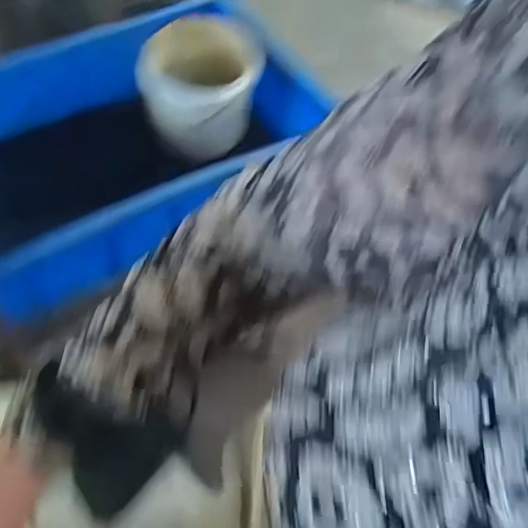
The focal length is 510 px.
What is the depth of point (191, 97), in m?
0.686
